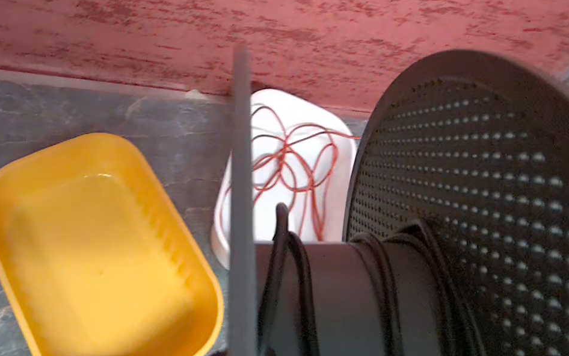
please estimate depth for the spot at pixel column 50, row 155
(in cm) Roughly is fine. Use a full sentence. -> Relative to the camera, the spot at pixel column 50, row 155 sits at a depth of 40 cm.
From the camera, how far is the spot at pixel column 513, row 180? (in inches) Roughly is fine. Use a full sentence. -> From where the picture was taken, the spot at pixel column 513, row 180 is about 4 in away.
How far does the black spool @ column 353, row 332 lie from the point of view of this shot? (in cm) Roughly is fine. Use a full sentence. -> Looking through the camera, the black spool @ column 353, row 332 is about 11 cm away.
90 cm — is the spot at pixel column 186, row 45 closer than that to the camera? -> Yes
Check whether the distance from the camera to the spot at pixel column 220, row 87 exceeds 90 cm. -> No
